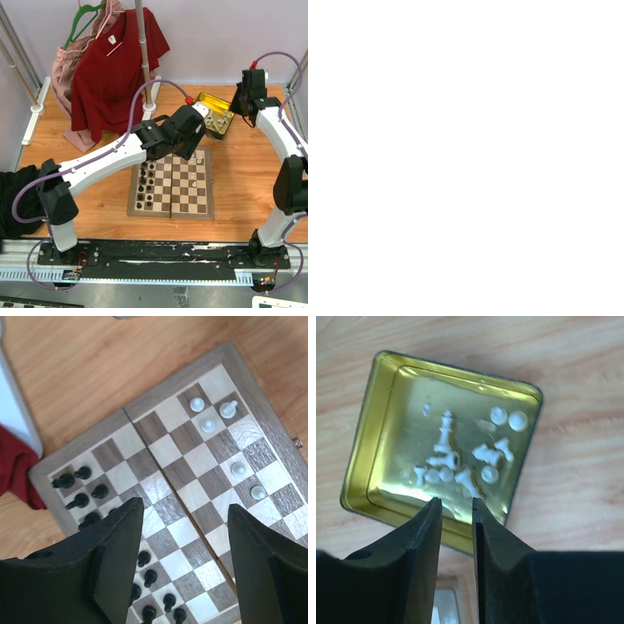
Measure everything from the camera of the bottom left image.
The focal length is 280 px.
What distance is the folding wooden chessboard at (x=200, y=459) from the camera at?
Answer:
Roughly 31.6 cm.
depth of point (x=174, y=458)
Answer:
32.1 cm from the camera.
The folding wooden chessboard at (x=200, y=459) from point (x=172, y=352), distance?
Answer:
Just about 13.8 cm.
Quick one: depth of point (x=172, y=352)?
Answer:
The depth is 34.0 cm.
If I'm looking through this camera, how far away is point (x=179, y=515)?
Answer:
About 32.4 cm.
Find the distance between point (x=56, y=410) and the camera.
Answer:
37.0 cm, roughly.
Would you say point (x=233, y=608) lies more than 18 cm from where the camera is?
Answer:
yes
Checking: how far is point (x=81, y=569) from my camera right now?
Answer:
It's about 6.7 cm away.
